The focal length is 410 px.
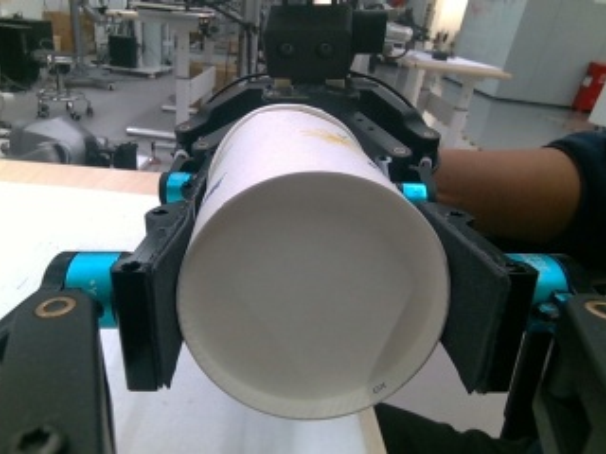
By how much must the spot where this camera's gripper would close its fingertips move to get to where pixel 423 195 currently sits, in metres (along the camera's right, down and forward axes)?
(0.045, -0.019, 0.045)

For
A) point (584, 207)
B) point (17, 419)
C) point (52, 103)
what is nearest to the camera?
point (17, 419)

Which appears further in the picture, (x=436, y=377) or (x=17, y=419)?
(x=436, y=377)

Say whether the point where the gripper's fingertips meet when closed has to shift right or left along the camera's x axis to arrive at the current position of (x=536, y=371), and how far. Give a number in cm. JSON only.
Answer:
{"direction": "right", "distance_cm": 4.4}

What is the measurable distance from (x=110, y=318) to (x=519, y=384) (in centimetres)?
7.9

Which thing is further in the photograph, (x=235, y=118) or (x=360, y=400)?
(x=235, y=118)

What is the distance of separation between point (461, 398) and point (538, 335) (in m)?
1.124

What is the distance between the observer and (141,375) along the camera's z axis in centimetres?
7.6

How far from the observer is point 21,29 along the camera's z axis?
10.739 feet

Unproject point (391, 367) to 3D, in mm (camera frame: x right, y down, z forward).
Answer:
(18, 29, 86)

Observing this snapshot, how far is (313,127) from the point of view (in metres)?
0.108

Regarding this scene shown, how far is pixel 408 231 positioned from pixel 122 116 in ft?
10.746

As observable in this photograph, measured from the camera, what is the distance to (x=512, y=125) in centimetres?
426.3

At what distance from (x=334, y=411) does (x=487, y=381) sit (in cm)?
3.0

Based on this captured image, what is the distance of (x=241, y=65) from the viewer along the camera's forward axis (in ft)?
5.597

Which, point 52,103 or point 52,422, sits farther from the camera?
point 52,103

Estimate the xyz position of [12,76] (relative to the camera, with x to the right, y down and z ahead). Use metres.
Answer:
(-2.500, -1.298, 3.306)

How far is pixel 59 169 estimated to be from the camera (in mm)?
511

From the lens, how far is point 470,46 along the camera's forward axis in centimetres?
502.0

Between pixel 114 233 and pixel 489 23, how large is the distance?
217.17 inches

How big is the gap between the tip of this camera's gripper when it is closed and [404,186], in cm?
6.7

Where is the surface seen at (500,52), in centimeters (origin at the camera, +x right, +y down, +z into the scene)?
(220.3, -196.6, 479.2)

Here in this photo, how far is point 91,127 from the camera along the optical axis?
2.629 metres

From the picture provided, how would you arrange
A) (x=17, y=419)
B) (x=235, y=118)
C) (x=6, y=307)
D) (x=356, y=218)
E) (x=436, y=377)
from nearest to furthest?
1. (x=17, y=419)
2. (x=356, y=218)
3. (x=235, y=118)
4. (x=6, y=307)
5. (x=436, y=377)

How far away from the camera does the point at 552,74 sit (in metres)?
4.875

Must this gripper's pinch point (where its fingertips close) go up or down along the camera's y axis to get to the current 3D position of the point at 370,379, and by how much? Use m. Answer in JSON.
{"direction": "down", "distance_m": 0.024}

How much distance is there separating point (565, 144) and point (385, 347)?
1.081 feet
